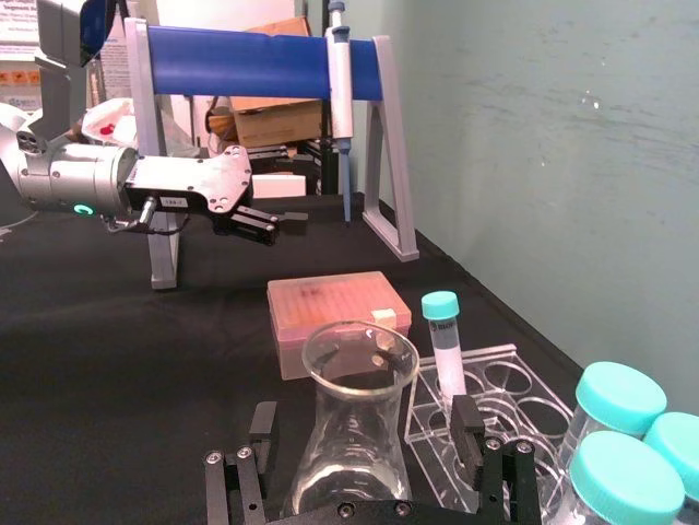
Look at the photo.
[request] Point (536, 76) or point (614, 143), farther from camera? Reply in plain English.
[reply] That's point (536, 76).
[request] Is point (498, 466) out past 7 cm from the camera? Return a boolean.
[reply] True
[request] How much distance separates the camera from point (168, 439)? (Unit: cm) Reply in plain English.
[reply] I'd estimate 30.9 cm.
[request] Does point (89, 334) appear closer to the camera than point (72, 197) in this picture? Return a boolean.
[reply] False
[request] Give me the range from the camera to point (388, 400). (Unit: cm) Reply in plain English.
[reply] Approximately 15.3 cm.
